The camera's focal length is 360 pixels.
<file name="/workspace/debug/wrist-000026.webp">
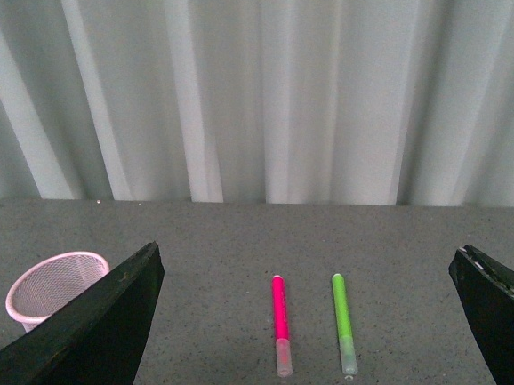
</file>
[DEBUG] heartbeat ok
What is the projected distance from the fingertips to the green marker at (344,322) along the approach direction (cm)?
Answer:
19.7 centimetres
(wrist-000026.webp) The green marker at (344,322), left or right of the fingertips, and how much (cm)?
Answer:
Right: 7.6 centimetres
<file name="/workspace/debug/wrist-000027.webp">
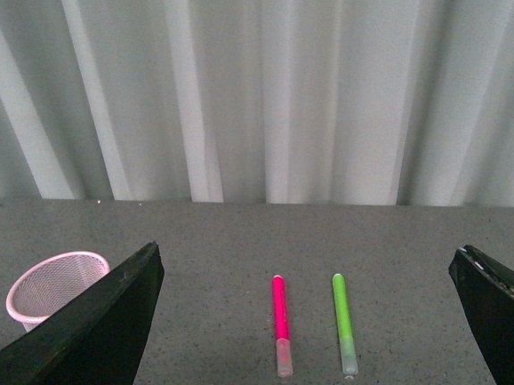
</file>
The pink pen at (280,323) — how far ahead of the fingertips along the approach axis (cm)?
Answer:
19.7 centimetres
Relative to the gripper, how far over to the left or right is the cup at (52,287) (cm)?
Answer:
Left: 23.8 centimetres
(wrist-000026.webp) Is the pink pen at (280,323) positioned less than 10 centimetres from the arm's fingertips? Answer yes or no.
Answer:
No
